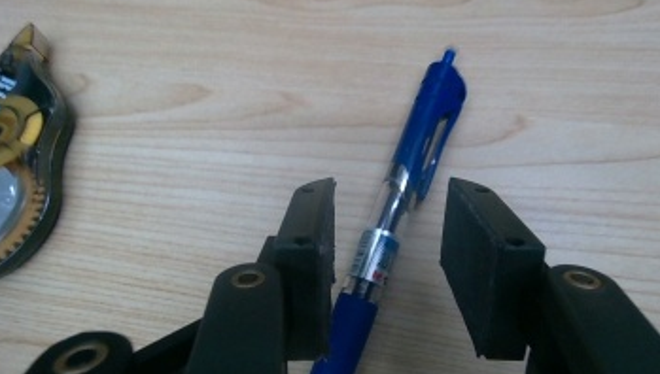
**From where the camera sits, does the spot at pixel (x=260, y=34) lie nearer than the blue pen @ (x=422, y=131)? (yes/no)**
No

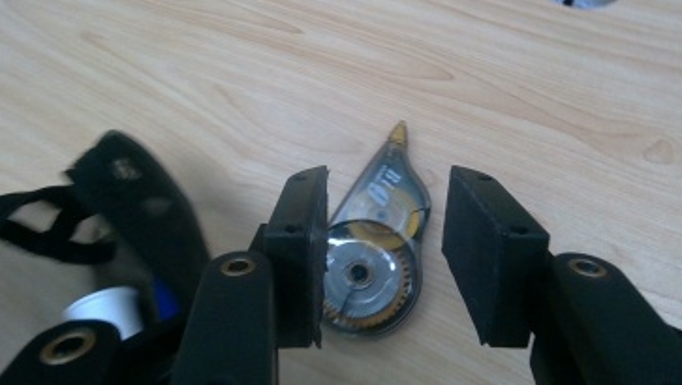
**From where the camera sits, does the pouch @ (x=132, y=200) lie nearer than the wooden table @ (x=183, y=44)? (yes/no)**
Yes

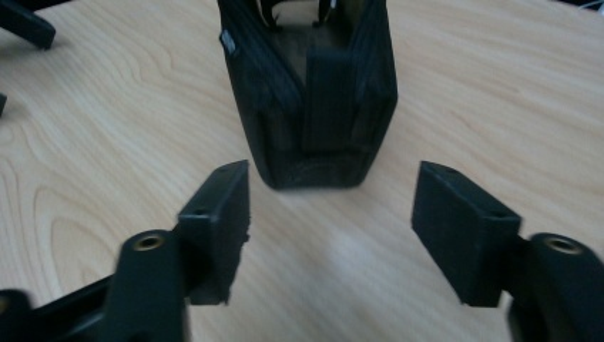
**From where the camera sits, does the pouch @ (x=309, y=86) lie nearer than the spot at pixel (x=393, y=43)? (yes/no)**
Yes

